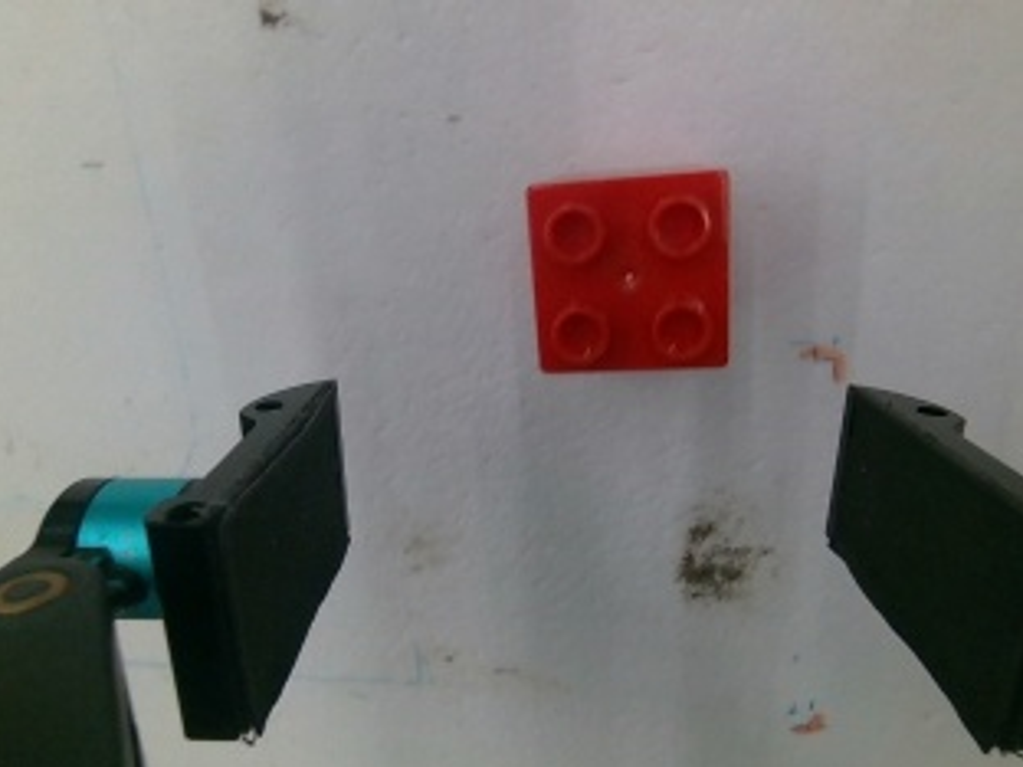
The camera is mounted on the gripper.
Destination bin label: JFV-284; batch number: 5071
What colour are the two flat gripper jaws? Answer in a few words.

Black

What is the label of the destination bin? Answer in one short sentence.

The destination bin label is JFV-284.

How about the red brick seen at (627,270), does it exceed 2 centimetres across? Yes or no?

Yes

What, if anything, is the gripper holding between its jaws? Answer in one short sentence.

The gripper is not holding anything.

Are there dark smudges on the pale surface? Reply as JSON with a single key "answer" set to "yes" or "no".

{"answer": "yes"}

